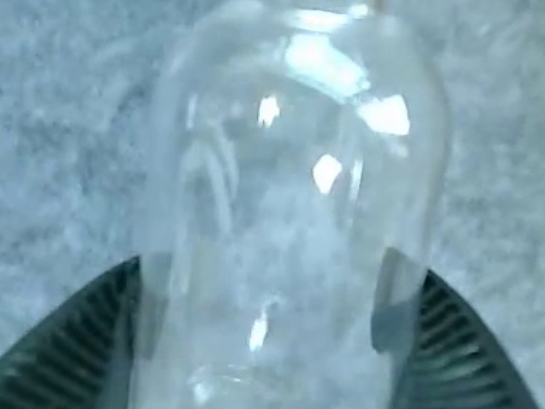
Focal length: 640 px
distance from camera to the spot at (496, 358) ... 100 mm.
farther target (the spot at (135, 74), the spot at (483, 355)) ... The spot at (135, 74).
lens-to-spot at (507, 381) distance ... 96 mm.
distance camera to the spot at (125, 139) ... 170 mm.
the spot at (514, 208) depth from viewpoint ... 183 mm.
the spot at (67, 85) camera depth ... 168 mm.
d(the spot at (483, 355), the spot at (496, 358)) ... 2 mm.
